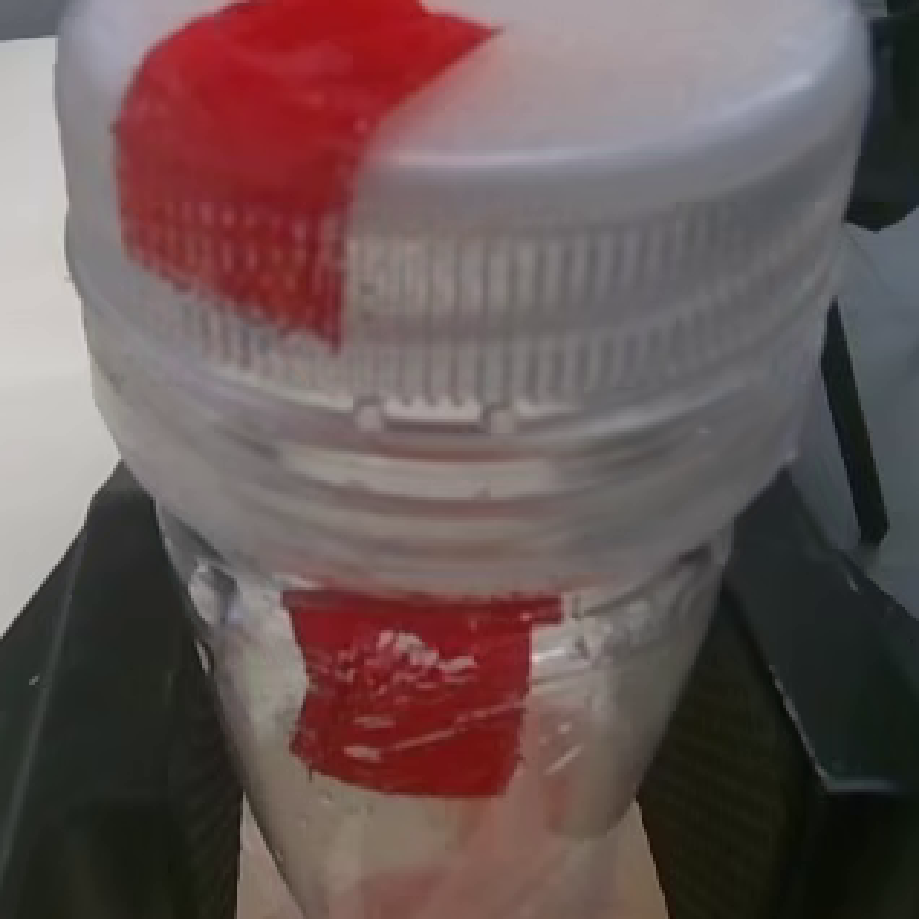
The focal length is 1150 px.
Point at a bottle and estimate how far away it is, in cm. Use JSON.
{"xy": [394, 530], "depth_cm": 5.2}
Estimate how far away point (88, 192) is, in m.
0.055
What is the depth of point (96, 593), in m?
0.066
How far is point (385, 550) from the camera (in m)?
0.053
